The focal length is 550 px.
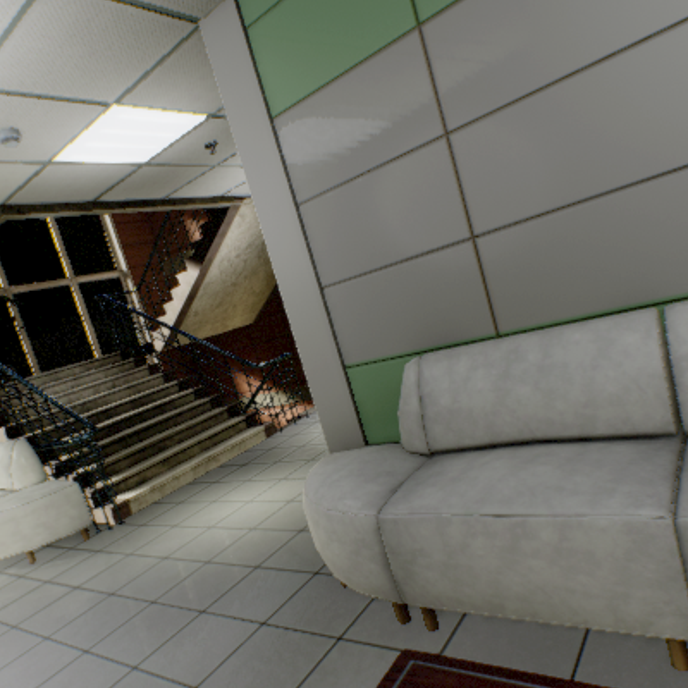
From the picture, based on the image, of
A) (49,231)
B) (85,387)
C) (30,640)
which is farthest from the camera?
(49,231)

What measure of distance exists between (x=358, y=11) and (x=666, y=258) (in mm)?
1831

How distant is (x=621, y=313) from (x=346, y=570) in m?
1.66

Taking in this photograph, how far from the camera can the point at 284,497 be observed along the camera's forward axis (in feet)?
15.4

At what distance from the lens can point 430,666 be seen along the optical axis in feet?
4.65

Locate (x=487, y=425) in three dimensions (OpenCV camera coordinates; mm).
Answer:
(661, 399, 2676)

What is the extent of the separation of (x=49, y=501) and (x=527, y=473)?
4.38 m

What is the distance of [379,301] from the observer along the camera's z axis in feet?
10.3

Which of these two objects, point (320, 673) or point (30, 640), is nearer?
point (320, 673)

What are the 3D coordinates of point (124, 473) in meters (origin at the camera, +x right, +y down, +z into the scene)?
(-2.48, 1.47, 5.85)

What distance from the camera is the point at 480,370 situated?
273cm

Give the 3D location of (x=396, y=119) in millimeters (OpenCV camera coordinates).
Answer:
(238, -1097, 2883)

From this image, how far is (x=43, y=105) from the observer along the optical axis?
3.56m

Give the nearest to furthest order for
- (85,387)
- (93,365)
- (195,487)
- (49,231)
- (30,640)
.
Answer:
(30,640)
(195,487)
(85,387)
(93,365)
(49,231)

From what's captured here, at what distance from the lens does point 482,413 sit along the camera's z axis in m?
2.69

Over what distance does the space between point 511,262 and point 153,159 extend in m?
3.86

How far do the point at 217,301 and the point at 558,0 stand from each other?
780 centimetres

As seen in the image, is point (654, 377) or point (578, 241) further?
point (578, 241)

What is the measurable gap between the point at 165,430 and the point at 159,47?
480 centimetres

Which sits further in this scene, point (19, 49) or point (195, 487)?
point (195, 487)

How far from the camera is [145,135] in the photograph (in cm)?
460

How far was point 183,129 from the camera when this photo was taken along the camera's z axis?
4.79m

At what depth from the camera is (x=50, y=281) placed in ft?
34.5
